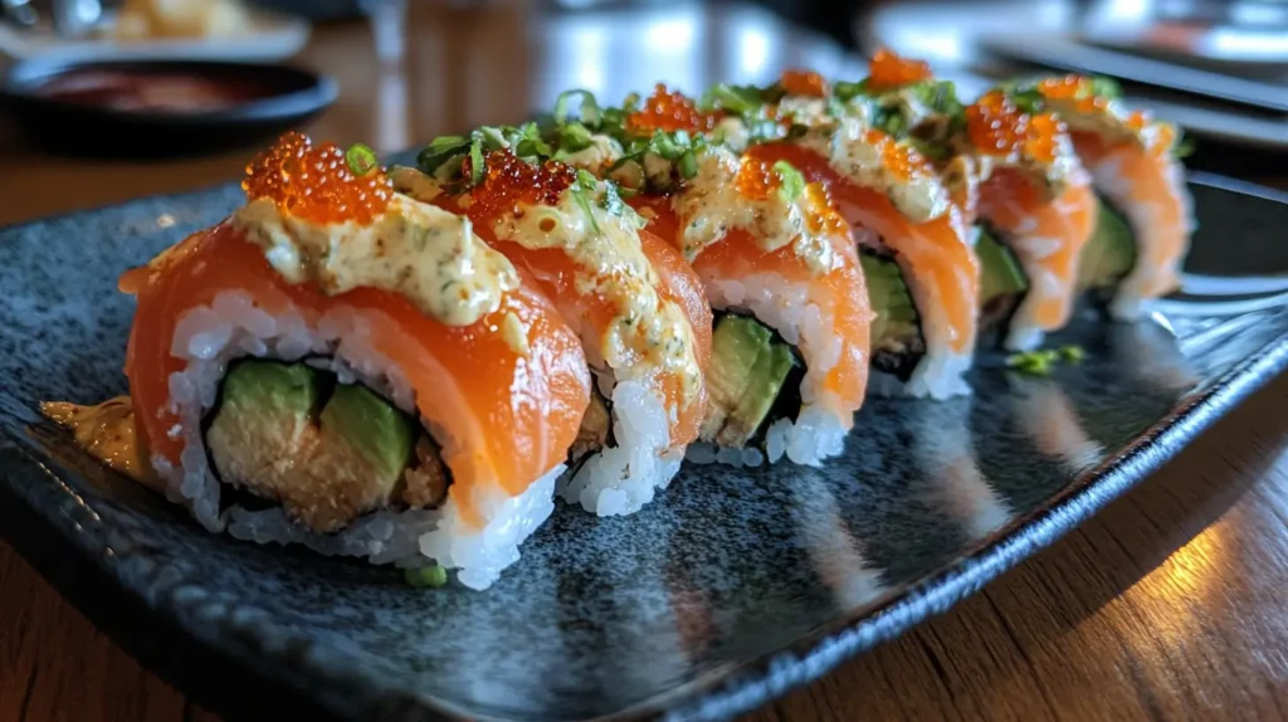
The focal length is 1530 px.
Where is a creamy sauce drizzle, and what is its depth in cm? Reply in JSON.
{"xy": [388, 257], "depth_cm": 17.4}
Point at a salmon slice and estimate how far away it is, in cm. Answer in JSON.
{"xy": [437, 362], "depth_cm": 17.6}
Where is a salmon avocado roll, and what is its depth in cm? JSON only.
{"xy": [352, 374], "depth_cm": 18.0}
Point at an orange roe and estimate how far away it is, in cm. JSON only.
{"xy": [316, 183], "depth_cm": 17.6}
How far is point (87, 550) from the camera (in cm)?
16.5
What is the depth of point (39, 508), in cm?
17.1
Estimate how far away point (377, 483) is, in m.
0.181
